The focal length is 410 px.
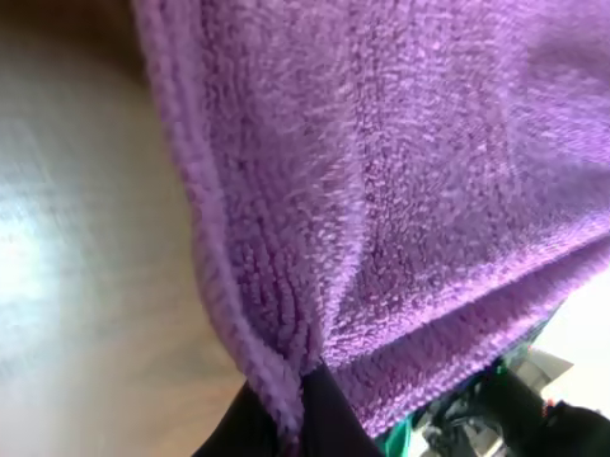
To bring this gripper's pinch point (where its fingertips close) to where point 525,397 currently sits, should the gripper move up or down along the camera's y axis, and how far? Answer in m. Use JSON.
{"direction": "down", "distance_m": 0.140}

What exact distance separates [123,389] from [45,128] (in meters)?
0.114

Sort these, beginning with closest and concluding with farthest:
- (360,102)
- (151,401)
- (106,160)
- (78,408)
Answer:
(106,160) → (360,102) → (78,408) → (151,401)

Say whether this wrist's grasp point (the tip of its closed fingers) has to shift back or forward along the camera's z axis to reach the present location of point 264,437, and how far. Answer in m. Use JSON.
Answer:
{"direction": "back", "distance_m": 0.034}

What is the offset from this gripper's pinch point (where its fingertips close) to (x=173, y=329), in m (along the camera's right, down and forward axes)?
(-0.047, 0.006, 0.065)

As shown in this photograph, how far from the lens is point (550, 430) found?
1.297ft

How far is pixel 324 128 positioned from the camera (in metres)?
0.123

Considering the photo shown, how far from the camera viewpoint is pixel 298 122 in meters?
0.118

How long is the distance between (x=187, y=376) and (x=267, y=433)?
0.449 feet

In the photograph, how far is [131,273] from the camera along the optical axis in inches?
5.18

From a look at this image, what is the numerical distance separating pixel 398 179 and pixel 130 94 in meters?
0.090

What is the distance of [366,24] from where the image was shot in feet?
0.403

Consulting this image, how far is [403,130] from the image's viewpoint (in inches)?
5.59

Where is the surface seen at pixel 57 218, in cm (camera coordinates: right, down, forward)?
(-6.6, -0.3, 10.6)

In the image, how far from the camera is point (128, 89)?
0.099 m

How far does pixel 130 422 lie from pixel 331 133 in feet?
0.502

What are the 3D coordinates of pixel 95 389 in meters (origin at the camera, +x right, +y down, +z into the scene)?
(-0.080, 0.062, 0.154)

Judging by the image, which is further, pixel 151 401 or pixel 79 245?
pixel 151 401

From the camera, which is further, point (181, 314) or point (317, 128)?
point (181, 314)

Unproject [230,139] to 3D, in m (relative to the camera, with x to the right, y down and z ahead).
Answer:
(-0.020, -0.023, 0.107)

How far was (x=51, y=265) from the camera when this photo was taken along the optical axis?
113 mm

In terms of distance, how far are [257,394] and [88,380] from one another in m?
0.110

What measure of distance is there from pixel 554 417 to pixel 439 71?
1.331 feet

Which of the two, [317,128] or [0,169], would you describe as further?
[317,128]

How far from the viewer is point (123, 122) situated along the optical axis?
0.102m

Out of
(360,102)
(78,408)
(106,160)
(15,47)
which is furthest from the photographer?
(78,408)

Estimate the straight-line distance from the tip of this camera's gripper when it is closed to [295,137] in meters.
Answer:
0.064
